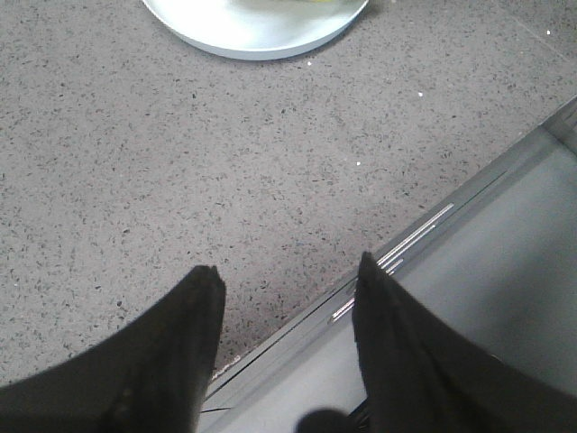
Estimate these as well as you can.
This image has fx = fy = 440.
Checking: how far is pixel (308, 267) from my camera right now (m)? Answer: 0.254 metres
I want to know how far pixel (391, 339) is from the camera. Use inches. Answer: 3.7 inches
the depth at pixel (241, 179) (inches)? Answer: 10.9 inches
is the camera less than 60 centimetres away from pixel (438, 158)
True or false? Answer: true
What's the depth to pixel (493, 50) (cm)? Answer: 32.6 centimetres
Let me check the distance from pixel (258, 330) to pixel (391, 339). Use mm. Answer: 157 millimetres
